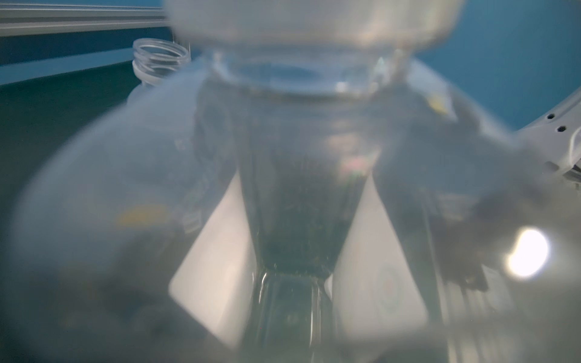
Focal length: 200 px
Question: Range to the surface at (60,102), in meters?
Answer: The depth is 0.301 meters.

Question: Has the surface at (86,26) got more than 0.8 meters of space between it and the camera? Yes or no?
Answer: No

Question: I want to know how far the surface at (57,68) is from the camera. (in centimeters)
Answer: About 35.1 centimeters from the camera.

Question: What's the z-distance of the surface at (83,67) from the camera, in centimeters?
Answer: That's 37.9 centimeters.

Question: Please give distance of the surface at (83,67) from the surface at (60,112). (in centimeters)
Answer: Straight line: 15.6 centimeters.

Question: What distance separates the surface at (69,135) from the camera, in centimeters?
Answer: Around 26.8 centimeters.

